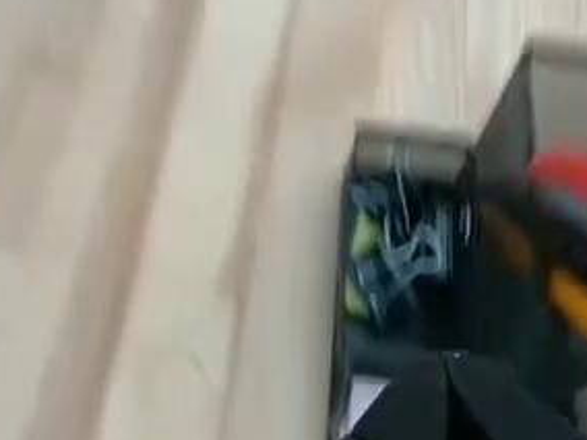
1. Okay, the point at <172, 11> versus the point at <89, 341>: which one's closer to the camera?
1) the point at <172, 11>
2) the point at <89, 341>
2) the point at <89, 341>
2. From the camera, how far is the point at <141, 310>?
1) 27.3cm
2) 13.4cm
1) 27.3cm
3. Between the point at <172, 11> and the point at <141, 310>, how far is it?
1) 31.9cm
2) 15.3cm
2) 15.3cm
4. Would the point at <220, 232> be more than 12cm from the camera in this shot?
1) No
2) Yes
2) Yes
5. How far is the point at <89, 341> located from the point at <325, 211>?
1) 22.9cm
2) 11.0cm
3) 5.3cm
2) 11.0cm
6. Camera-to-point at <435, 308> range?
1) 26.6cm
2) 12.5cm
1) 26.6cm
